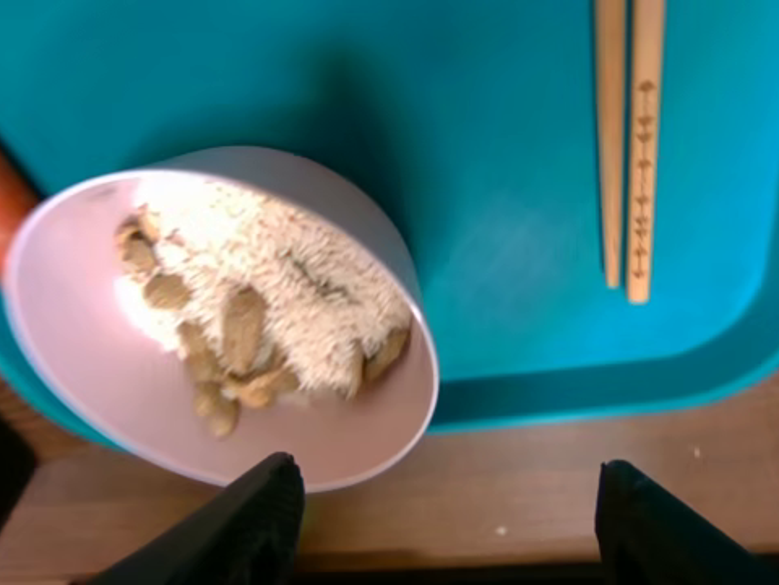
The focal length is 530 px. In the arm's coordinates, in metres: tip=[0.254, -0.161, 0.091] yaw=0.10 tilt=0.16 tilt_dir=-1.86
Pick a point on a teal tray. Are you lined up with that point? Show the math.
Teal tray: at (429, 95)
Spot straight below the gripper: (466, 235)
Gap right in the image ≈ -0.012 m
Gap up in the image ≈ 0.044 m
Image right, in the arm's axes = (cos(yaw), sin(yaw)) = (cos(0.10), sin(0.10)) = (0.995, 0.100)
Image up, in the arm's axes = (-sin(yaw), cos(yaw)) = (-0.100, 0.995)
Move = gap right · image right + gap up · image up = -0.012 · (0.995, 0.100) + 0.044 · (-0.100, 0.995) = (-0.016, 0.043) m
New position = tip + move = (0.254, -0.161) + (-0.016, 0.043) = (0.238, -0.118) m
Distance to move = √((-0.016)² + 0.043²) = 0.046 m
Lined up (within 0.02 m)? 0.046 ≥ 0.02, so no
